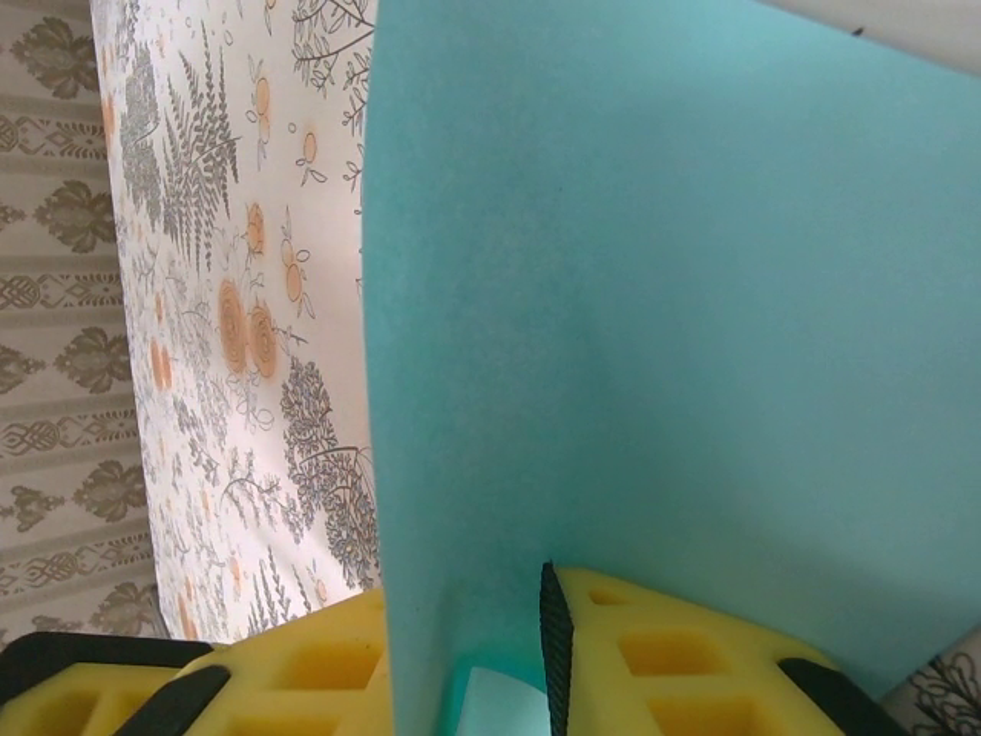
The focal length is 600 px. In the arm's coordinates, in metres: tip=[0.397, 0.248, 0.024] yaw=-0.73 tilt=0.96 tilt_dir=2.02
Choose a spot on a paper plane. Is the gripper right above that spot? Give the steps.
Paper plane: pixel (659, 307)
Where the gripper would land: (502, 595)
Offset right in the picture ≈ 0.022 m
Offset up in the picture ≈ 0.044 m
Picture right, in the arm's axes = (cos(yaw), sin(yaw)) = (cos(-0.73), sin(-0.73)) = (0.745, -0.667)
Picture up, in the arm's axes = (-sin(yaw), cos(yaw)) = (0.667, 0.745)
Move = offset right × picture right + offset up × picture up = 0.022 × (0.745, -0.667) + 0.044 × (0.667, 0.745) = (0.046, 0.018) m
New position = tip + move = (0.397, 0.248) + (0.046, 0.018) = (0.443, 0.266) m
Length of the move = √(0.046² + 0.018²) = 0.049 m
Lined up (within 0.02 m)? 0.049 ≥ 0.02, so no
